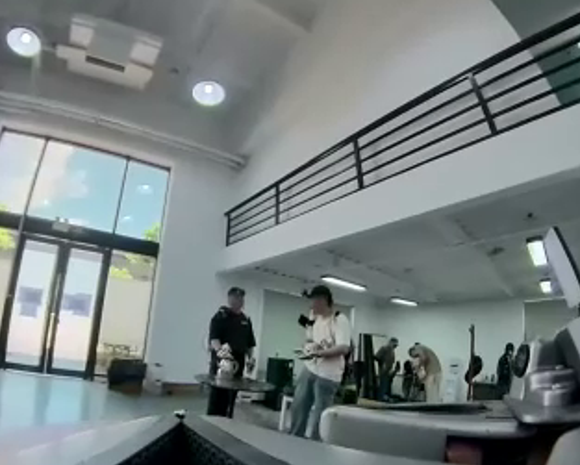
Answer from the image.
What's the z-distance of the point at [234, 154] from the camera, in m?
5.28m

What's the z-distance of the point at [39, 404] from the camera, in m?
1.75m

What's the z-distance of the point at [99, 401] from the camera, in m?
2.40m

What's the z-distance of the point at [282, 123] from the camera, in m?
4.50m

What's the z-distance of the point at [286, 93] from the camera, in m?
4.49m

